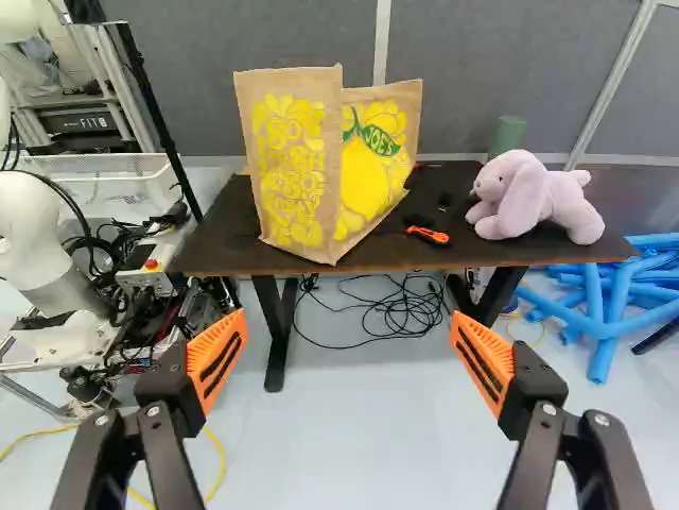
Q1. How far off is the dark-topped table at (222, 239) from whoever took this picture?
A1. 23.7 in.

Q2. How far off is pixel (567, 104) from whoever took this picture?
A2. 37.9 in.

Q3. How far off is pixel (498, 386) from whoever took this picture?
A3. 4.9 in.

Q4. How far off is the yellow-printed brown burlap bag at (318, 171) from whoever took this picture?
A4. 18.1 in.

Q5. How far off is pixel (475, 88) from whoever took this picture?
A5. 36.2 in.

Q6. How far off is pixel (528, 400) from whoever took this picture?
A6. 4.3 in.

